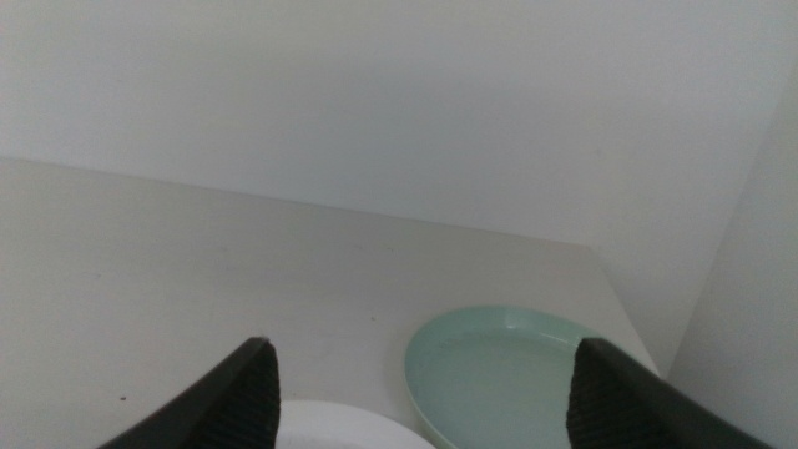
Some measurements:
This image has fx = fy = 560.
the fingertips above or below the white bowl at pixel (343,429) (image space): above
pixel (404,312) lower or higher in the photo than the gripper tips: higher
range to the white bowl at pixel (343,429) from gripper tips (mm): 227
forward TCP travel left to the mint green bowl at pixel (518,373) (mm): 257
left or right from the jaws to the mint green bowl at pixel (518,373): right
